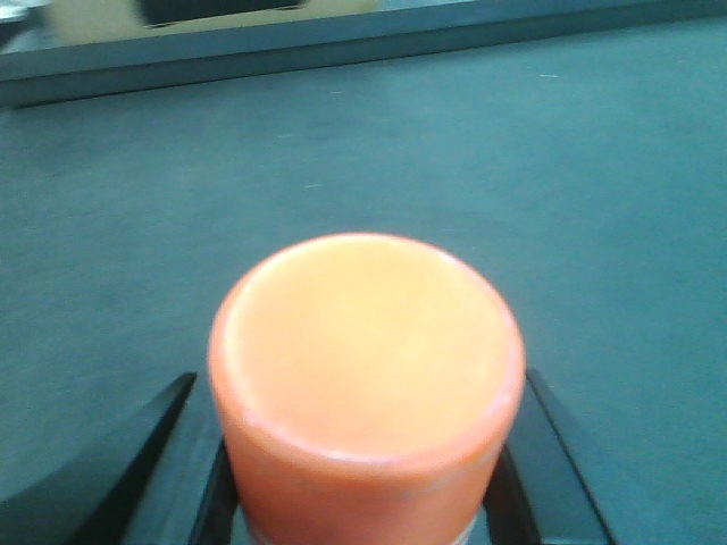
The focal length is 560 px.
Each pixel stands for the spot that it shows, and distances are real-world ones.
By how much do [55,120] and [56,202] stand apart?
0.630 feet

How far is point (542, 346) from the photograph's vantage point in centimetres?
49.4

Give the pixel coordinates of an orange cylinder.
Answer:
(367, 351)

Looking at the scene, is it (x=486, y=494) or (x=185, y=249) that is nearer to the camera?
(x=486, y=494)

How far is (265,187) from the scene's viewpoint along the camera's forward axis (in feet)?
2.199

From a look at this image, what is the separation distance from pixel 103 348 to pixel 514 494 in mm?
501

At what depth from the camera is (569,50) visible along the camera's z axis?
0.876m

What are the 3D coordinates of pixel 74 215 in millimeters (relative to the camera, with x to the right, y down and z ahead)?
(-319, -40, 652)

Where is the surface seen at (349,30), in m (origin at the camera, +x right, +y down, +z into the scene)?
(-0.003, -0.324, 0.829)

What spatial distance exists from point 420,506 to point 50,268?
609 mm

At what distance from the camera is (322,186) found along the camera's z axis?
0.668 metres

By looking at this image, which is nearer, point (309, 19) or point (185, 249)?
point (185, 249)

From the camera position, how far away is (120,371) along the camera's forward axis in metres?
0.495

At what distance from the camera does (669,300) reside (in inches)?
20.73

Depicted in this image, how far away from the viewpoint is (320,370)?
84 millimetres

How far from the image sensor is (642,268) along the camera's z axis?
55.6 cm

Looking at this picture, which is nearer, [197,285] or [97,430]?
[97,430]
